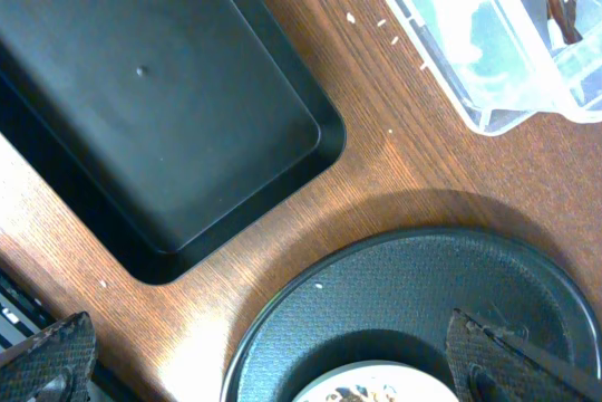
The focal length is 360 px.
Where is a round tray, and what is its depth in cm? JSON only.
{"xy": [363, 308], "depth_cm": 32.8}
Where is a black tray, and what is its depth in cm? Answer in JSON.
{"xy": [155, 99], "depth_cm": 27.8}
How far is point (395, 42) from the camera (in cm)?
28.3
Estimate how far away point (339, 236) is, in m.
0.314
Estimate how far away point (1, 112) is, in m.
0.254
